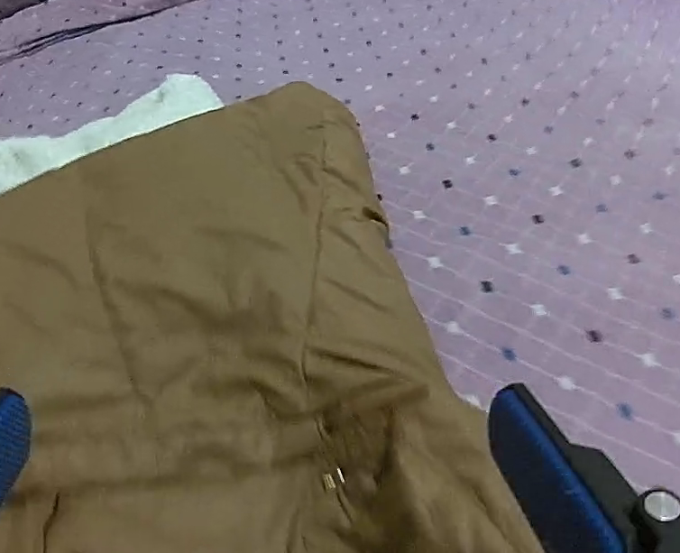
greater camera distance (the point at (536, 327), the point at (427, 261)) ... point at (427, 261)
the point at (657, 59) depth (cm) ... 51
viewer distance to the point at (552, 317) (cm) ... 30
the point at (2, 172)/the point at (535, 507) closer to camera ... point at (535, 507)
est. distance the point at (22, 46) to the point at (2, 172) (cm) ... 56
